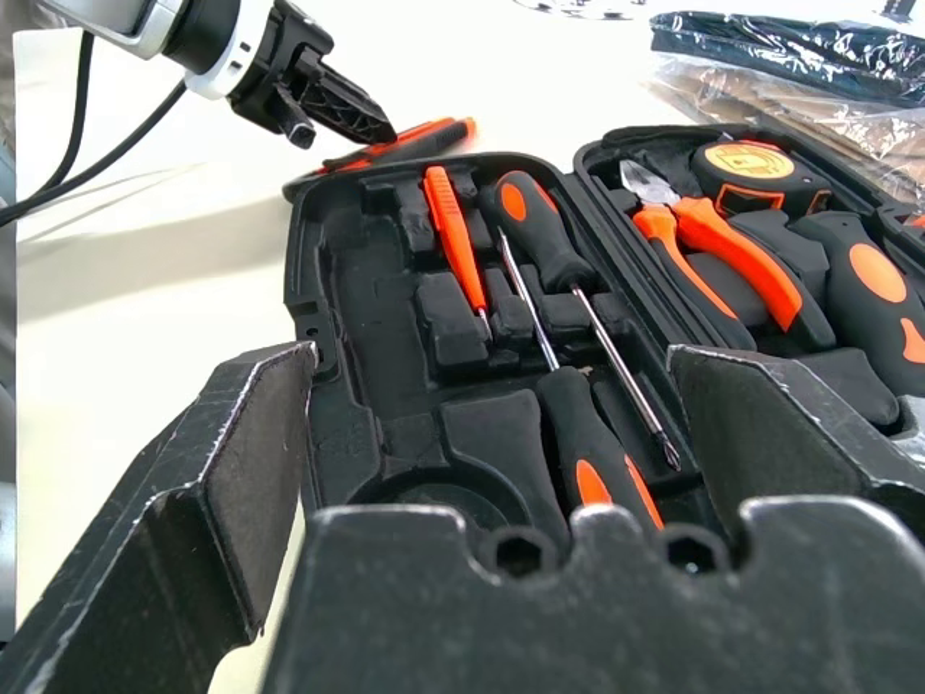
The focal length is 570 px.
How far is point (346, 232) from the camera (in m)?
0.294
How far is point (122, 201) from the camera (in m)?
0.341
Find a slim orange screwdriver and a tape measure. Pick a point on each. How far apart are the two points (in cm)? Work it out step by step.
Slim orange screwdriver: pixel (451, 227), depth ~ 26.9 cm
Tape measure: pixel (746, 177), depth ~ 29.4 cm
Offset across the image ~ 15.7 cm
Depth offset = 29.4 - 26.9 = 2.5 cm
Straight-line distance = sqrt(offset across the image**2 + depth offset**2) = sqrt(15.7**2 + 2.5**2) = 15.9 cm
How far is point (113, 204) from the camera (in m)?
0.338
